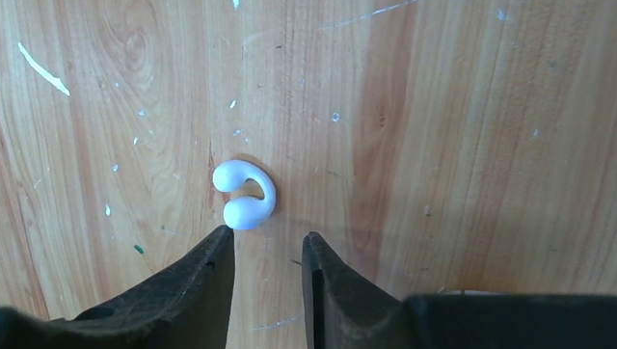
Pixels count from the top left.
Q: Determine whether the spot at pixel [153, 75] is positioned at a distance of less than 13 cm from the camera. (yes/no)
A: no
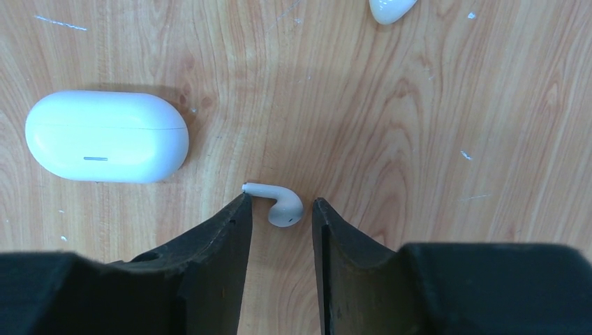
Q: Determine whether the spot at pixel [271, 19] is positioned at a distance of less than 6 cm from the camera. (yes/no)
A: no
